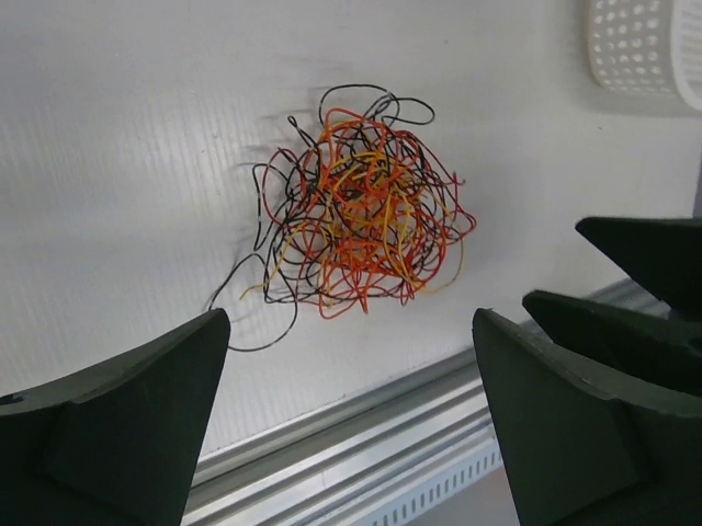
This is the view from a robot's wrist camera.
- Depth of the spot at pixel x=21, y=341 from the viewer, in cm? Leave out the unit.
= 22.9
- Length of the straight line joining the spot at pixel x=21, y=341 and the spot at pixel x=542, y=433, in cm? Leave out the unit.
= 25.9
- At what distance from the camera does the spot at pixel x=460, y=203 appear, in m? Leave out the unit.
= 0.354
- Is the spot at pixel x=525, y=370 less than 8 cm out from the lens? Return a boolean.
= False
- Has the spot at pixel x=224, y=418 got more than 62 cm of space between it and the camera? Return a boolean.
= False
